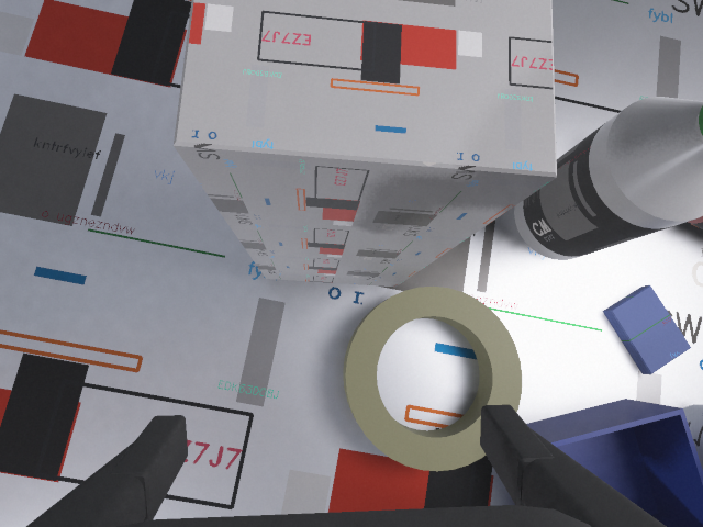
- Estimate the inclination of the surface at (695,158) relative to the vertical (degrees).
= 34
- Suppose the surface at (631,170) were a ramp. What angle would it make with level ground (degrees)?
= 56
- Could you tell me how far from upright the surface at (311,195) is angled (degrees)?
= 0
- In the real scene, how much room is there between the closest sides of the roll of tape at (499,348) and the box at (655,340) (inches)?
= 3.2
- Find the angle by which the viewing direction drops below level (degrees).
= 79
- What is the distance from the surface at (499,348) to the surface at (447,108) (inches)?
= 8.8
